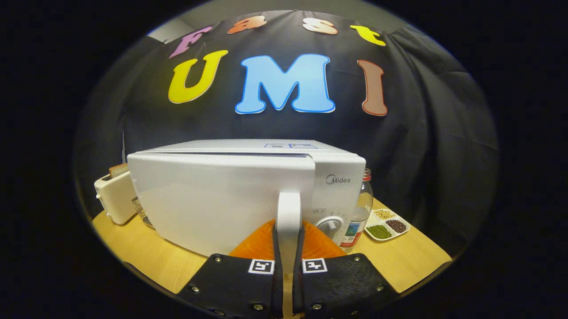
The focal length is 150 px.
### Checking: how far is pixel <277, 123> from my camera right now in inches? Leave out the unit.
18.7

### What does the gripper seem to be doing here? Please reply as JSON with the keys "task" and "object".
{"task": "gripping the handle, perhaps to open or close the door", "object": "microwave"}

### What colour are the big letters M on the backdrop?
The letter M is light blue.

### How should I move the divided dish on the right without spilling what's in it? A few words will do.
Keep it level, move slowly

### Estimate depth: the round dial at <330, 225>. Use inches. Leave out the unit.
6.6

